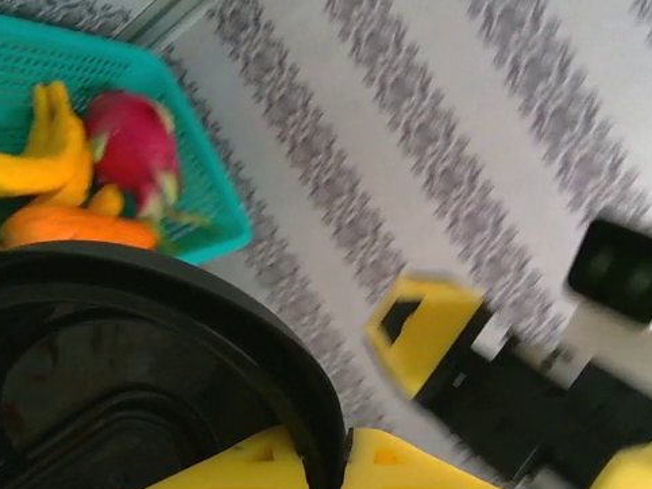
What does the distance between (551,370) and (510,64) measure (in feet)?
1.429

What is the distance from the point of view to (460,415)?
251 millimetres

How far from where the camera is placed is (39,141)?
0.533 m

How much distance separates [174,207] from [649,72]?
1.785 feet

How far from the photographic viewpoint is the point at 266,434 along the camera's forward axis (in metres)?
0.085

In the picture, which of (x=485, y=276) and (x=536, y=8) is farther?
(x=485, y=276)

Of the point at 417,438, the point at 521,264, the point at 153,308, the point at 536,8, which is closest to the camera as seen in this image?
the point at 153,308

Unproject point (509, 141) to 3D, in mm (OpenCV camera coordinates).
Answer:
(206, -116, 601)

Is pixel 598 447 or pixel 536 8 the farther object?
pixel 536 8

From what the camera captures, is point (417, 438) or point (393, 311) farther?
point (417, 438)

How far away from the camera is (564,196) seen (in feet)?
1.950

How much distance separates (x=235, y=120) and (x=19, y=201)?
0.291 metres

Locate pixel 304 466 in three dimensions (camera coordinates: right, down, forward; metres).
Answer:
(-0.003, 0.032, 0.076)

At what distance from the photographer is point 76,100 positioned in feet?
1.988

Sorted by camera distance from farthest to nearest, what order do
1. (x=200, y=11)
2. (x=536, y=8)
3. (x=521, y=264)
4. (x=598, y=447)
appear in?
(x=200, y=11), (x=521, y=264), (x=536, y=8), (x=598, y=447)

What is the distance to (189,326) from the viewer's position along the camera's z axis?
0.072 meters

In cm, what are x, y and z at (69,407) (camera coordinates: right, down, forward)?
(-4.6, 2.9, 9.4)

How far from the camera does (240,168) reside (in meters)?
0.718

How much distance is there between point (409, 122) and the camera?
2.078ft

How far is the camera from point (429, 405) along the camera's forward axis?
0.258 metres

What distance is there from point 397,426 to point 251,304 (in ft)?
2.318

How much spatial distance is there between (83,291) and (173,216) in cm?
58.5

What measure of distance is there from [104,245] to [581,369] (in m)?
0.222
